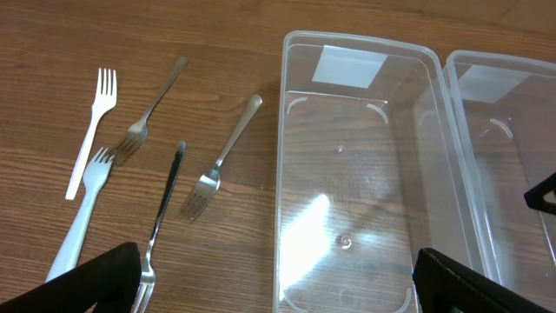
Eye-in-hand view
**Question:** Rotate the picture 90 degrees clockwise: which edge, bottom or top, is the slim white plastic handle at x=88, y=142 now closer to?
**Answer:** top

**Question:** In standard image coordinates, is the x value of the slim white plastic handle less than half the image width?
**Answer:** yes

